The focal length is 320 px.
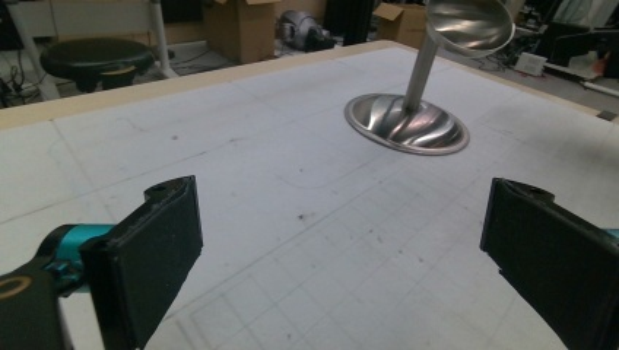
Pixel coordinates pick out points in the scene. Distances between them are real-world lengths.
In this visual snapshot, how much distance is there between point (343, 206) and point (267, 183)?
0.216ft

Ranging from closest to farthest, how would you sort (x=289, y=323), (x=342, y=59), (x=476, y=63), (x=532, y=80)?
(x=289, y=323) < (x=342, y=59) < (x=532, y=80) < (x=476, y=63)

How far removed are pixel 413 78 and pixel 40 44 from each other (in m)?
2.087

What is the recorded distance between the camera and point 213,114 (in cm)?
34.7

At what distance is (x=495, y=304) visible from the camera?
196 mm

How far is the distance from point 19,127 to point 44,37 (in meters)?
1.870

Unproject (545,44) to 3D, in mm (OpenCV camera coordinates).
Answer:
(2211, -1229, 2950)

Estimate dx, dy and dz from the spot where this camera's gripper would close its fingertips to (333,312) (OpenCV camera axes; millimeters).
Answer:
(4, 71, 66)

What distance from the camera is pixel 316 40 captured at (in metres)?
2.421

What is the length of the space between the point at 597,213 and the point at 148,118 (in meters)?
0.437

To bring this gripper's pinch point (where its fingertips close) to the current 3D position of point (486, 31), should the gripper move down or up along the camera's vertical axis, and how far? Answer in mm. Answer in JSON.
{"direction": "up", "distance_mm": 121}

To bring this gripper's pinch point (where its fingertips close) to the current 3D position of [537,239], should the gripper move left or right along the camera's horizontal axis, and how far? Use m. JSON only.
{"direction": "right", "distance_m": 0.047}

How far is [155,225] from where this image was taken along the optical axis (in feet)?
0.230

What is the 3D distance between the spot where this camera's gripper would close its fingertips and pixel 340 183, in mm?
163

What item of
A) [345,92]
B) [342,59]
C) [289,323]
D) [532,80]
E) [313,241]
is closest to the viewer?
[289,323]

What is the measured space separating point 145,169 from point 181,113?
104mm

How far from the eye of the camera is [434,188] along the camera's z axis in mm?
284

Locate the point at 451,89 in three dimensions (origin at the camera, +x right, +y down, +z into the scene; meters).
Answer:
(0.222, -0.134, 0.494)

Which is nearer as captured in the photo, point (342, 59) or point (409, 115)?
point (409, 115)

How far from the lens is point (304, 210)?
0.801 feet

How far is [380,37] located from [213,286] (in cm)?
319.7

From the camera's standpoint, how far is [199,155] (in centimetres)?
28.5

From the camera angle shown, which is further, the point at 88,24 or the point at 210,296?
the point at 88,24

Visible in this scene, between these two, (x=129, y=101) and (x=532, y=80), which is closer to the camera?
(x=129, y=101)

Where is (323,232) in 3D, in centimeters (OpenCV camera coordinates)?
(1.0, 4.1, 22.8)

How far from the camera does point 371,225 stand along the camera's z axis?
0.239 meters

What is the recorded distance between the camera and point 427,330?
178mm
